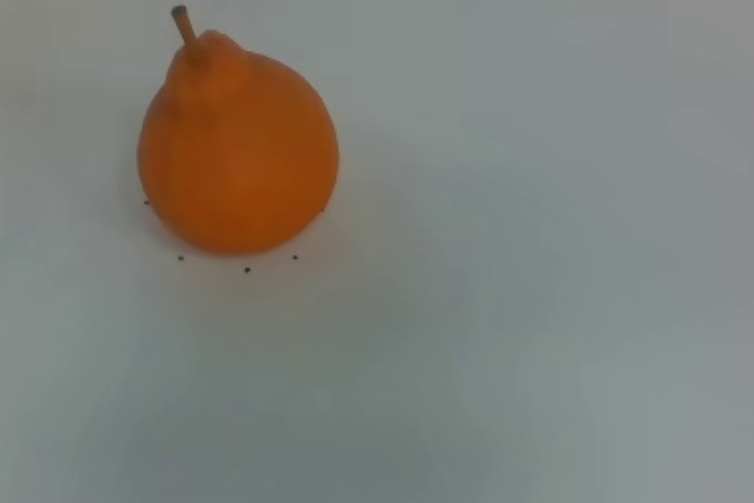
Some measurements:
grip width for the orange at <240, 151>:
7.6 cm
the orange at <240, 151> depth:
44.0 cm
